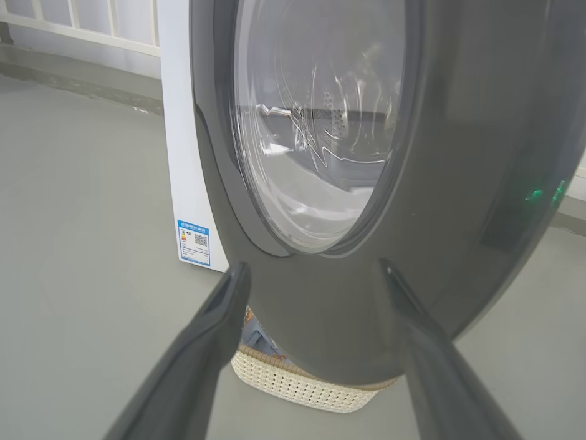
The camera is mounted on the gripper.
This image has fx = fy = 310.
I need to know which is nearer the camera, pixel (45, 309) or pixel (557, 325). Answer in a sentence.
Out of pixel (45, 309) and pixel (557, 325), closest to the camera is pixel (45, 309).
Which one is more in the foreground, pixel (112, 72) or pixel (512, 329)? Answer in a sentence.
Of pixel (112, 72) and pixel (512, 329), the one in front from the camera's view is pixel (512, 329).
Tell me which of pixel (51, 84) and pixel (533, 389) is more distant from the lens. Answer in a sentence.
Depth comparison of pixel (51, 84) and pixel (533, 389): the farther is pixel (51, 84).
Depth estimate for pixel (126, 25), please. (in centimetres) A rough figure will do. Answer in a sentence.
From the look of it, pixel (126, 25) is 116 centimetres from the camera.
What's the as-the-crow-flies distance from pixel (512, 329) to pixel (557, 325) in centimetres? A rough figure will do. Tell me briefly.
Straight-line distance, pixel (512, 329) to pixel (557, 325): 15 centimetres.
